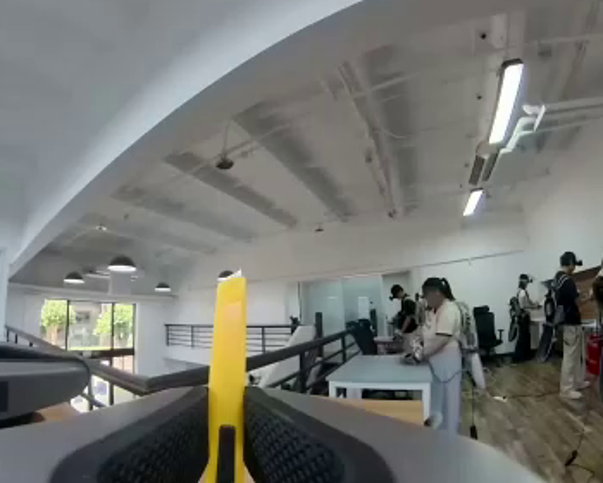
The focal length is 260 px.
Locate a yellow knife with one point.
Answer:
(228, 378)

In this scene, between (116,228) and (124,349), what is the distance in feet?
14.355

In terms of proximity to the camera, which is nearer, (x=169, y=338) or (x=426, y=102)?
(x=426, y=102)

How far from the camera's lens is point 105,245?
602.5 centimetres

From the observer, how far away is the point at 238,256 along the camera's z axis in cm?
765.5

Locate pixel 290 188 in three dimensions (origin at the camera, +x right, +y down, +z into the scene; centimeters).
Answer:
(-20.3, -104.3, 519.8)

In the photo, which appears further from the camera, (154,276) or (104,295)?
(154,276)

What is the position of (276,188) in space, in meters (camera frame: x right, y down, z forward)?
(-0.472, -1.043, 5.145)

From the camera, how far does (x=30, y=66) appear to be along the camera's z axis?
130.6 cm

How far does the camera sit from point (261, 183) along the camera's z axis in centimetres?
487.7

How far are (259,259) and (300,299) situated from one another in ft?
5.527

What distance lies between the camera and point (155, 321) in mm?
7313

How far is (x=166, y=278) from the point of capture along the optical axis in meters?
7.697

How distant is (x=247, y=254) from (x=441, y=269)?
5081mm

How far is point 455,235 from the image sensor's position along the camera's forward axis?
5.728 metres

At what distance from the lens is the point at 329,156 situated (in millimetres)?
4126

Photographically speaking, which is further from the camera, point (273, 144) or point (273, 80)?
point (273, 144)

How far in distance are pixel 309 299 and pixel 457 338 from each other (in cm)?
570.0
